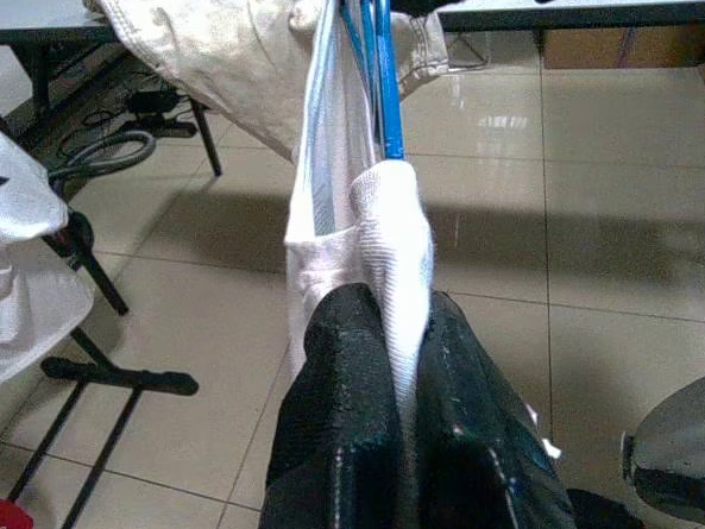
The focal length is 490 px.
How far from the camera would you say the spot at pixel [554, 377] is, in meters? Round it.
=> 0.98 meters
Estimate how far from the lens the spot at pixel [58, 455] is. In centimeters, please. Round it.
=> 97 centimeters
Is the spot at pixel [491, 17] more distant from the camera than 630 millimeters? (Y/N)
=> N
